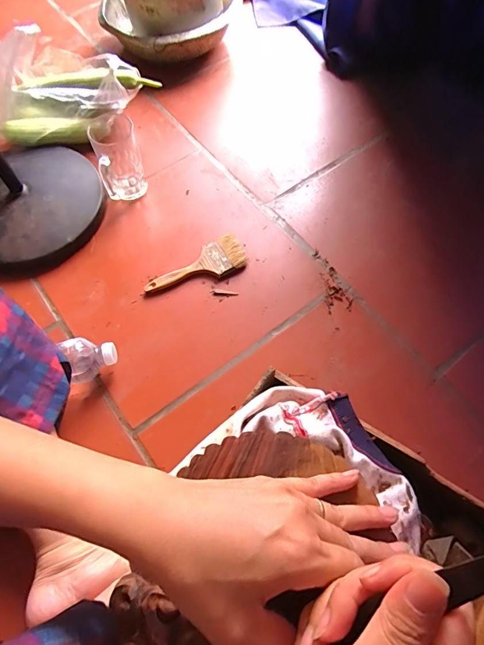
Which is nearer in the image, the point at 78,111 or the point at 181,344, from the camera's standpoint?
the point at 181,344

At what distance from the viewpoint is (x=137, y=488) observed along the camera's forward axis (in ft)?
0.70

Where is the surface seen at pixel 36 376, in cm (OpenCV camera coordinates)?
(-25.5, 6.7, 47.6)

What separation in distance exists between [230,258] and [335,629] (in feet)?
1.76

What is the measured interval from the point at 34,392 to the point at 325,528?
0.39 meters

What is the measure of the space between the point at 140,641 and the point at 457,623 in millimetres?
192

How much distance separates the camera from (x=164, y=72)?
0.89 metres

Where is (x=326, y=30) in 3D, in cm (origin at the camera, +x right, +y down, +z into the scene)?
(19.8, -68.4, 89.9)

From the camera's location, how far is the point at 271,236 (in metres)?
0.69

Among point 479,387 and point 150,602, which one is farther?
point 479,387

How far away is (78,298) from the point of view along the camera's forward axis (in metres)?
0.63

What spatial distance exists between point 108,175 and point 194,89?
36.1 cm

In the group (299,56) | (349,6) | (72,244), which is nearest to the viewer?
(72,244)

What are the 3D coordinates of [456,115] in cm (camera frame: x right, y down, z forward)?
(48.8, -47.1, 87.3)

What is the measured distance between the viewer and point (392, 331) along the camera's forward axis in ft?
1.99

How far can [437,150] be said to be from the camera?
0.82 metres

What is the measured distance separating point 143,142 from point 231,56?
13.81 inches

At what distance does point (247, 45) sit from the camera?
0.95 metres

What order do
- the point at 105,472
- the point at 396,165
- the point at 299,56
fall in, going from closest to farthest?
the point at 105,472 → the point at 396,165 → the point at 299,56

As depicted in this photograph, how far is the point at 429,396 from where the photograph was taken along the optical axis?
566 millimetres

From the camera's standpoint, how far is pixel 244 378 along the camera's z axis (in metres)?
0.57

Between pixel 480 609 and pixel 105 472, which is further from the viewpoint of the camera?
pixel 480 609

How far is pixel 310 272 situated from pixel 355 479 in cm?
43.7
